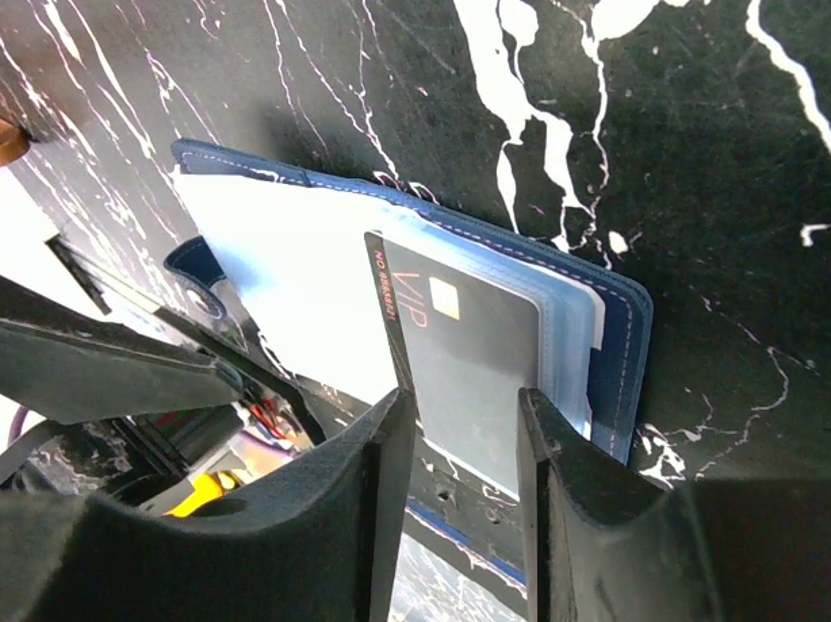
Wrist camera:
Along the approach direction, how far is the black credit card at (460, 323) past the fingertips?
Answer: 1.5 cm
